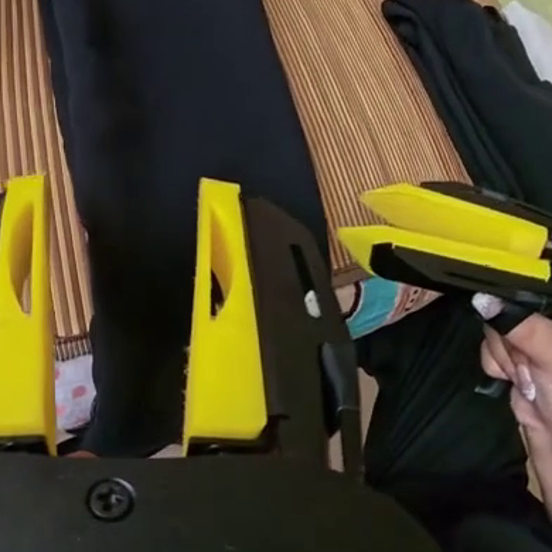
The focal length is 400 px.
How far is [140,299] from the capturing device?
0.212m

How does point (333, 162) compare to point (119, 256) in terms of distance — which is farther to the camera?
point (333, 162)

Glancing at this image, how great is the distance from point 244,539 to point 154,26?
291mm

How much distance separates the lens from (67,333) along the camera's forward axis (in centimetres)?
20.5

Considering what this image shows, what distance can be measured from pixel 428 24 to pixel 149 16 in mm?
460

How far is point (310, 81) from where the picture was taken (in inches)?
15.50

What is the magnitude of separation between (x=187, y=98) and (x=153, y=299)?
13.6 centimetres

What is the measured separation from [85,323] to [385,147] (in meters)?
0.382

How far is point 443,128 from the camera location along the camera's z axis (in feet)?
1.869

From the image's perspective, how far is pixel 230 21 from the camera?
0.283 metres

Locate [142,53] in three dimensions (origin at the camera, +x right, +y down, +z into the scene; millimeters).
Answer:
(-82, -148, 227)

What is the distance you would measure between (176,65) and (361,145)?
0.787 feet

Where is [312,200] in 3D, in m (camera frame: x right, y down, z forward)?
(0.028, -0.054, 0.297)

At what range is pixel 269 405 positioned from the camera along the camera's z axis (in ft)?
0.249

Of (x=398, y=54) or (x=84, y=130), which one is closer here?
(x=84, y=130)

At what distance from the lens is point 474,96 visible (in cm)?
53.5

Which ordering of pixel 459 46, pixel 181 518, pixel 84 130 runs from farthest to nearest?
pixel 459 46, pixel 84 130, pixel 181 518

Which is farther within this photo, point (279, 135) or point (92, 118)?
point (279, 135)

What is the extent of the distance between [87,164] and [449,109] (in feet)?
1.797

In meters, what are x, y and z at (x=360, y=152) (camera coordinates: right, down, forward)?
(0.094, -0.125, 0.418)

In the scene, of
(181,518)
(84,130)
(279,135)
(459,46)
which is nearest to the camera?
(181,518)

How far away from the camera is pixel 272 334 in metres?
0.086

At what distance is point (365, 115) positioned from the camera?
44.8 centimetres
